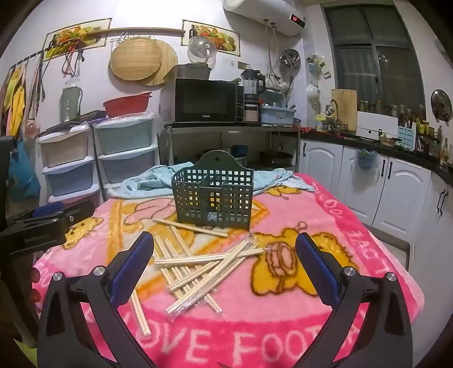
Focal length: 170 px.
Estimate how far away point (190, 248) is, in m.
0.318
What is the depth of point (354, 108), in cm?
131.7
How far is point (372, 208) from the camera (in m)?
0.993
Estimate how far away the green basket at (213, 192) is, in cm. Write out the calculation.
Actual size ≈ 17.5 cm
Opposite edges: (172, 184), (252, 191)
Apparent size = √((252 - 172)² + (191 - 184)²) = 80 px
Distance from the camera = focal length · actual size / apparent size = 170 · 17.5 / 80 = 37.2 cm
